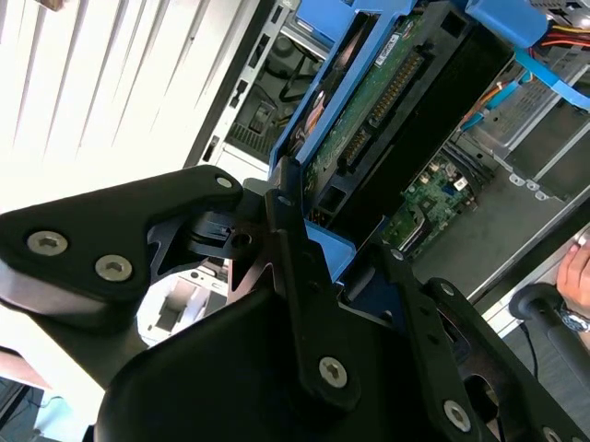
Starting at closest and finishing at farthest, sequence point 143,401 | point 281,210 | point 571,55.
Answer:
point 143,401, point 281,210, point 571,55

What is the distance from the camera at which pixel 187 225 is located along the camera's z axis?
10.6cm

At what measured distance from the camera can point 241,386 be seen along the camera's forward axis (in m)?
0.06

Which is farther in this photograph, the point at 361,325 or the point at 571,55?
the point at 571,55

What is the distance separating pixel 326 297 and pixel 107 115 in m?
0.49

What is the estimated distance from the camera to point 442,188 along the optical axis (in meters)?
0.50

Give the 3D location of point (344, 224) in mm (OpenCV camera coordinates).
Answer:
(18, 2, 135)

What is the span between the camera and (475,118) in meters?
0.40

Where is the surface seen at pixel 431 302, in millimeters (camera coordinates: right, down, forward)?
(39, 24, 103)

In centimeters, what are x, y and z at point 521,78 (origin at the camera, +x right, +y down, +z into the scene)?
(22.7, -14.0, 36.1)

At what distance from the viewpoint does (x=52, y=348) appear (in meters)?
0.06

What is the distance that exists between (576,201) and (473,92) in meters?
0.31

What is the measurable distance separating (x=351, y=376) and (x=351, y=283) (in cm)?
6.7

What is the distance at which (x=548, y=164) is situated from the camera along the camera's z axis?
33.9 centimetres

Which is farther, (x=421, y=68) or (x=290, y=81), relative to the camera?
(x=290, y=81)

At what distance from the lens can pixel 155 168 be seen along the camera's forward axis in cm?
51.3

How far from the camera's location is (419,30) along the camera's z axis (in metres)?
0.11

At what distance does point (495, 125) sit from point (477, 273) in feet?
0.57

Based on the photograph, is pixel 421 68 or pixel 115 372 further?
pixel 421 68

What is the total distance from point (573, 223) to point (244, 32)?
1.299ft

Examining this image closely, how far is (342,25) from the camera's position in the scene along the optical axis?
0.27m

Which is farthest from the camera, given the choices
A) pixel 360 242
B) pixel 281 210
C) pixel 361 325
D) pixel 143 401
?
pixel 360 242
